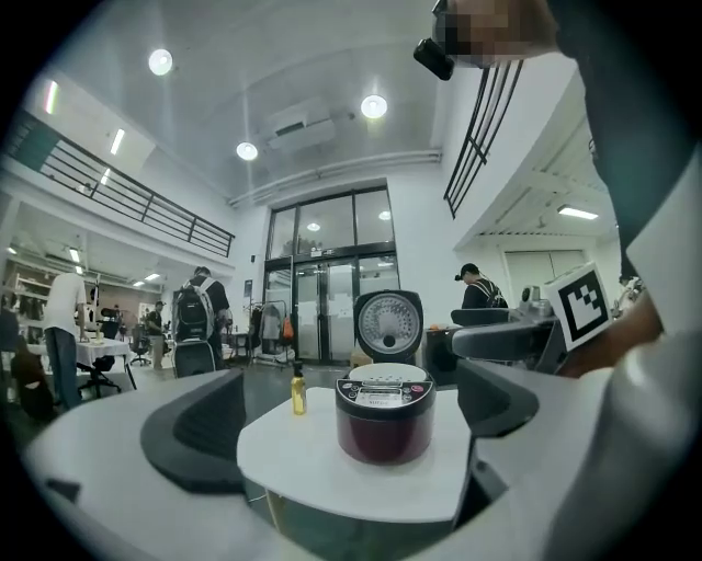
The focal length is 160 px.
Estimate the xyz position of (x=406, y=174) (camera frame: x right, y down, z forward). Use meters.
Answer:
(1.309, -2.721, 3.590)

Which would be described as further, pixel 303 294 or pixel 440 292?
pixel 303 294

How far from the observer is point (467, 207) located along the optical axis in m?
2.221

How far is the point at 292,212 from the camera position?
4550 millimetres

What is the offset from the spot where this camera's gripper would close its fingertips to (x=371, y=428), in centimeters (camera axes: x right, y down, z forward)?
(2.5, 22.2, 14.2)

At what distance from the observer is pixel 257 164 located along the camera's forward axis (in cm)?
364.9

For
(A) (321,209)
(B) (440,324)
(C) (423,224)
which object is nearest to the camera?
(B) (440,324)

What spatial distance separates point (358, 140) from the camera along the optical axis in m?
3.218

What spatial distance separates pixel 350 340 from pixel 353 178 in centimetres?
395.3

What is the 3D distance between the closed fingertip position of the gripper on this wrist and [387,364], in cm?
49.5

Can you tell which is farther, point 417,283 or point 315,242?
point 315,242

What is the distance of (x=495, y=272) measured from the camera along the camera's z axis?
107.86 inches

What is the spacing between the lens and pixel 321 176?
384.4 cm

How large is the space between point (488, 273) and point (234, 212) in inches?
277.86

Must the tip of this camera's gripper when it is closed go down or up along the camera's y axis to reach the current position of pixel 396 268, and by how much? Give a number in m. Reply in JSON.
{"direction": "up", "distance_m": 0.372}

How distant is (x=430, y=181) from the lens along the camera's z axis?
3.391 m

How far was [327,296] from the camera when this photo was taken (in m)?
3.798

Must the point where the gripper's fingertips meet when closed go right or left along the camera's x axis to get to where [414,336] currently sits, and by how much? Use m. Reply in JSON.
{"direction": "right", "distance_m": 0.216}

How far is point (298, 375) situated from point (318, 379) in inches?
103.30

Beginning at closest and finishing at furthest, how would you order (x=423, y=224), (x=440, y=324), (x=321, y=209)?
1. (x=440, y=324)
2. (x=423, y=224)
3. (x=321, y=209)

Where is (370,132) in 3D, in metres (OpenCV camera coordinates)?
(0.373, -3.471, 2.986)

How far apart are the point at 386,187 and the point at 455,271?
2.722 metres

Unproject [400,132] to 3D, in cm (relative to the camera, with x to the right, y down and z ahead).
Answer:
(107.9, -348.8, 293.1)

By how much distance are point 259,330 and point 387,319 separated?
370.4 cm

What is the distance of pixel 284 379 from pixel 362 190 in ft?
15.654

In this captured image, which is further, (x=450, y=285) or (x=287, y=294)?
(x=287, y=294)

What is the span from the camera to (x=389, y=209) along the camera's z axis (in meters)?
3.816
